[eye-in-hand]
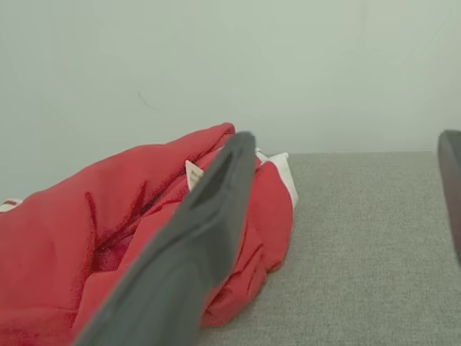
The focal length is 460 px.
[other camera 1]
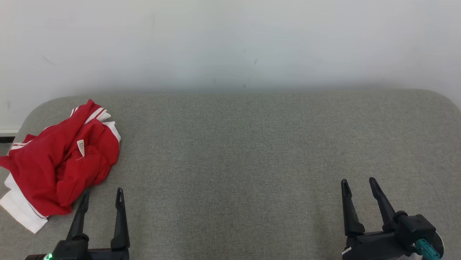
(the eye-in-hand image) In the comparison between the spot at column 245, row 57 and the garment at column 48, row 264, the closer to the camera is the garment at column 48, row 264.
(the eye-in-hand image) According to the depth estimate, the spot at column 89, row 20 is 67.7 centimeters from the camera.
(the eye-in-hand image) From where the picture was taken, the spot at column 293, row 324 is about 29.0 centimeters away.
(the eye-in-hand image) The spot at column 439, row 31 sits 54.9 centimeters from the camera.
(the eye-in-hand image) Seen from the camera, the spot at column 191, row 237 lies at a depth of 8.1 centimeters.
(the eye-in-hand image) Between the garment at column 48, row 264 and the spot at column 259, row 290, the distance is 12.7 centimeters.
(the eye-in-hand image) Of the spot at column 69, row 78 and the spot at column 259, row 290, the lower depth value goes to the spot at column 259, row 290.
